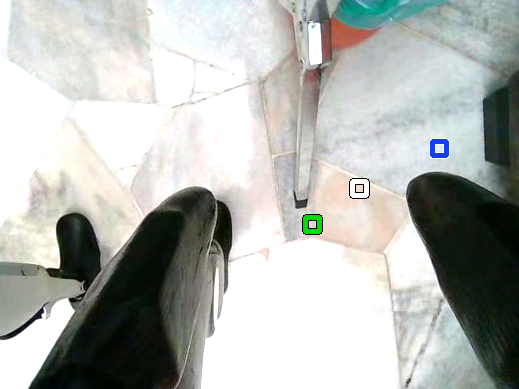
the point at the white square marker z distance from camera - 63 centimeters
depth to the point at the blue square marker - 63 centimeters
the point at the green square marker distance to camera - 64 centimeters
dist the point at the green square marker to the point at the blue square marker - 28 centimeters
